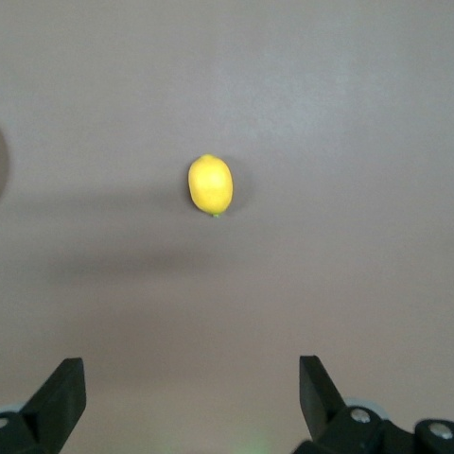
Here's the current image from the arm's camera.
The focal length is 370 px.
the lemon fingertip range ... 36 cm
